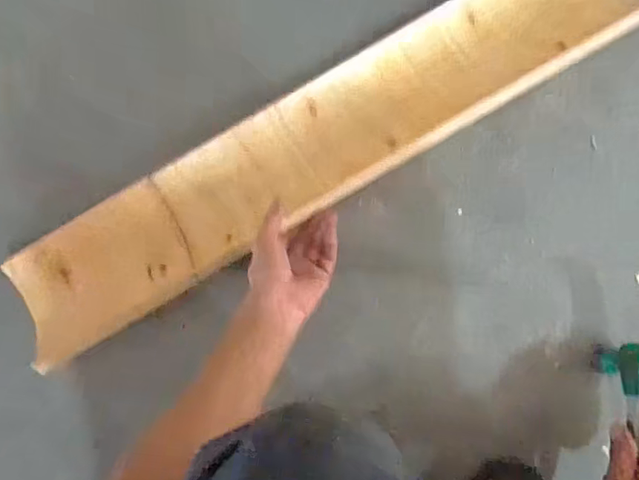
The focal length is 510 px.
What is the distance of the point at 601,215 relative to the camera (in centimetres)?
57.4

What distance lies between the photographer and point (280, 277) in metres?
0.499

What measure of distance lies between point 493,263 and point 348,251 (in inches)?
6.66

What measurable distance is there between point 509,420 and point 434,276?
0.180 meters

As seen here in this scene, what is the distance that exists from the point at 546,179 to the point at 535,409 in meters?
0.263

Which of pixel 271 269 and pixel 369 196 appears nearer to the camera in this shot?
pixel 271 269

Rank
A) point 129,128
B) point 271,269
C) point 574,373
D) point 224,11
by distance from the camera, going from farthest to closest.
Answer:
point 224,11
point 129,128
point 574,373
point 271,269

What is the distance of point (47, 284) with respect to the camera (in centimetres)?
61.1

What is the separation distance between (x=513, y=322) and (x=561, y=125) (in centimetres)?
23.8

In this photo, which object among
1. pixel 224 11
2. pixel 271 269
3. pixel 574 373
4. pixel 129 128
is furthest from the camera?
pixel 224 11

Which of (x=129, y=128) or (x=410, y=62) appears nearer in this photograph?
(x=410, y=62)

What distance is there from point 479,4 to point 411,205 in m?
0.257

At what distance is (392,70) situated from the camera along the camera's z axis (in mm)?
596

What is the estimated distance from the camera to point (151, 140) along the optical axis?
720mm

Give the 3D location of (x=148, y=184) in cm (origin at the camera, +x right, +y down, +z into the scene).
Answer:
(-20.1, -6.5, 60.5)

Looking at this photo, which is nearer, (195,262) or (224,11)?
(195,262)

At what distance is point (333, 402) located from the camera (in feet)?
1.875

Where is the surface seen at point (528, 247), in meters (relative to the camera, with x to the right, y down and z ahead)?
(0.244, 0.008, 0.580)

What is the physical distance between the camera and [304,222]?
54.4cm

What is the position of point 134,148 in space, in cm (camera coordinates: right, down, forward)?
(-25.0, -12.5, 70.1)

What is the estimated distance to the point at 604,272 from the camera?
0.568 metres

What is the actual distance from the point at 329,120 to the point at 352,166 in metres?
0.061

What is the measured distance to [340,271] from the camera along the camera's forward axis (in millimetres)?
595
